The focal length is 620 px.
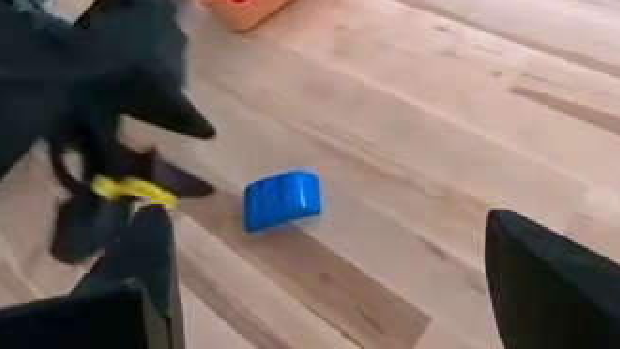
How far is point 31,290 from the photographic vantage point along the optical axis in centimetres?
56.1

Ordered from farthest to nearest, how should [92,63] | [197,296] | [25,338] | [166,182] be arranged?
1. [197,296]
2. [166,182]
3. [92,63]
4. [25,338]

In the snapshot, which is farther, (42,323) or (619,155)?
(619,155)

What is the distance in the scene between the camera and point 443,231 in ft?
1.444

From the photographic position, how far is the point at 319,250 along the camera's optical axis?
0.470 meters

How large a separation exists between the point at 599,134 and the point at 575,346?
1.298ft

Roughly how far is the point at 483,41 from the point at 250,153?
221 mm

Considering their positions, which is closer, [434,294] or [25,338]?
[25,338]

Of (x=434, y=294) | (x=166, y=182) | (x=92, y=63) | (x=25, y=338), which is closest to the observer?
(x=25, y=338)

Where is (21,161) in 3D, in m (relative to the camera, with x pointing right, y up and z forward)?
(-0.294, 0.015, 0.649)

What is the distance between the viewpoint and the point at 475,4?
52.6 centimetres

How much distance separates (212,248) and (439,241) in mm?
184

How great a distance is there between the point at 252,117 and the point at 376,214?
0.161m

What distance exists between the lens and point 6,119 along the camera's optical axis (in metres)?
0.262

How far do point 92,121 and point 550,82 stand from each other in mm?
329

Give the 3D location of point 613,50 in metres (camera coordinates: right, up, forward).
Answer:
(0.233, 0.095, 0.455)

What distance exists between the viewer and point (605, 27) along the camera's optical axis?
46.7cm

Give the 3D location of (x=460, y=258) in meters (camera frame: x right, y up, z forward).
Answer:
(0.104, -0.057, 0.426)

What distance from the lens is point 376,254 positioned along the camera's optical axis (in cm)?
45.2

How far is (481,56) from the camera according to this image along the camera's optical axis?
49.8cm

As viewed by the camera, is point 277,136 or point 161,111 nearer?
point 161,111

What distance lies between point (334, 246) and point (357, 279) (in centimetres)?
3.2

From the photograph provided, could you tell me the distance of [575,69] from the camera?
460 mm
